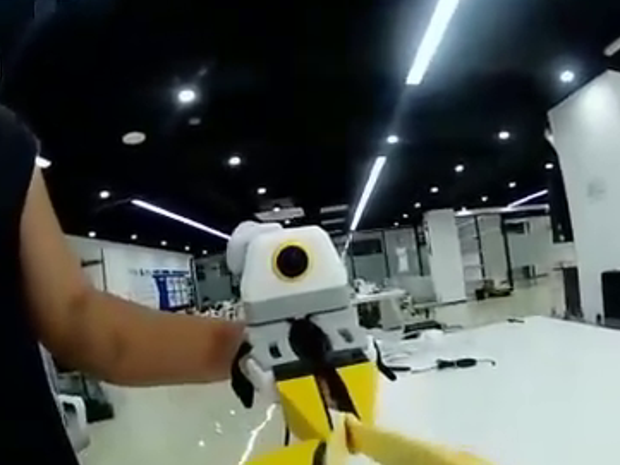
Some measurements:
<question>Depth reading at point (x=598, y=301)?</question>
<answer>Around 2.42 meters</answer>
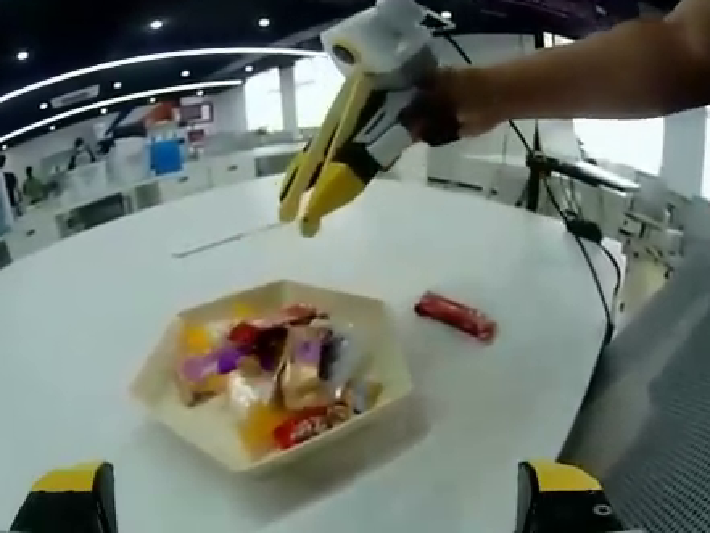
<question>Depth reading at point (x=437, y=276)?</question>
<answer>Around 0.44 meters</answer>
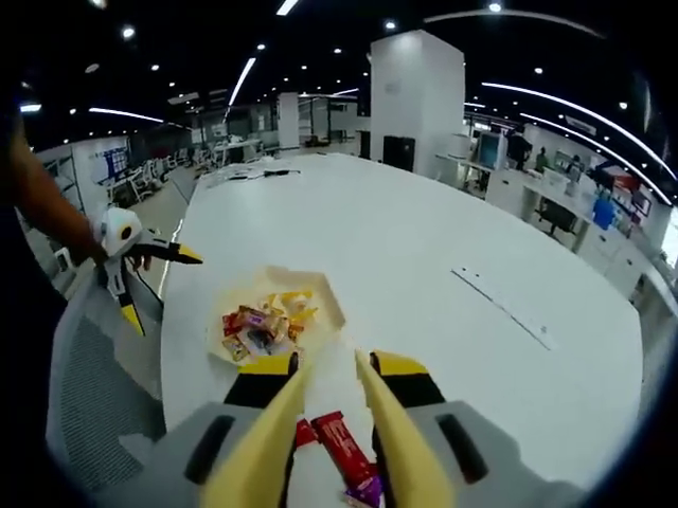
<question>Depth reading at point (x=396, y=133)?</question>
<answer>Around 2.70 meters</answer>
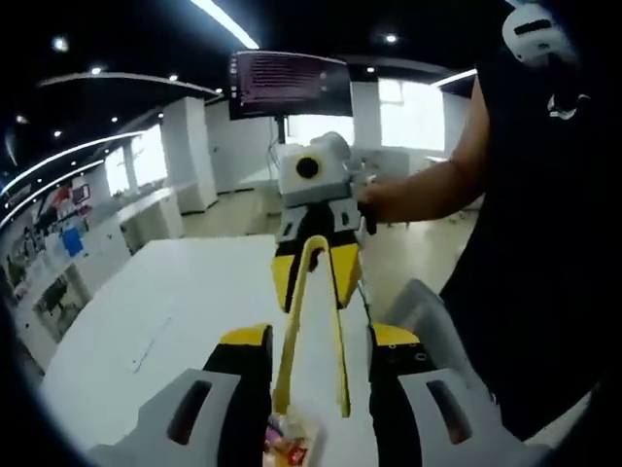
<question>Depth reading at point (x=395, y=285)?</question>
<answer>Around 1.73 meters</answer>
